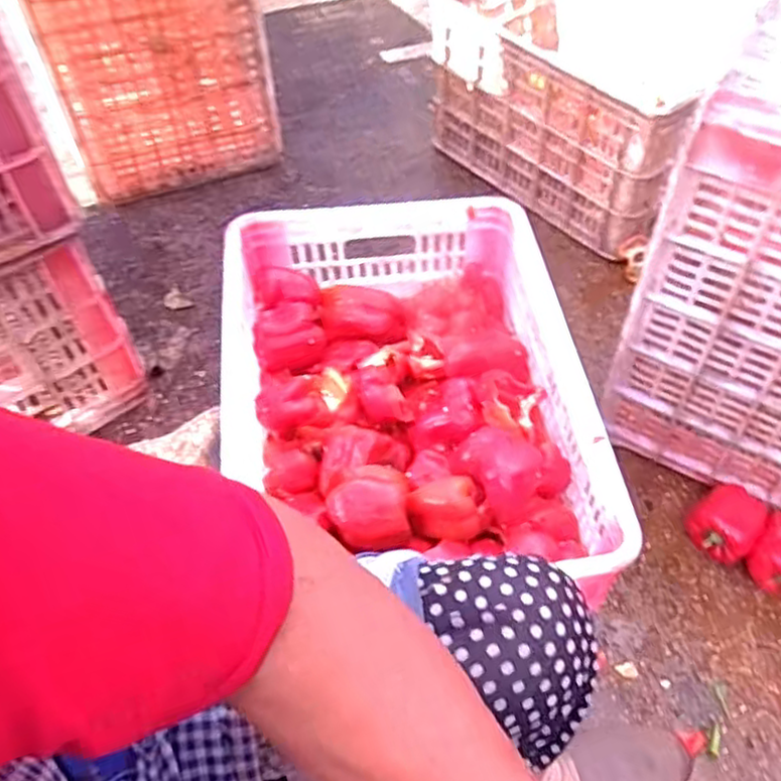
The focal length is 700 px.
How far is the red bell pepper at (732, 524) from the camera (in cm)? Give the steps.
Edges: (746, 489), (702, 553)
Real size: about 10.1 cm
Size in the image = sqrt((746 - 702)^2 + (553 - 489)^2) = 78 px
Distance from the camera = focal length * real size / size in the image = 700 * 10.1 / 78 = 90.6 cm
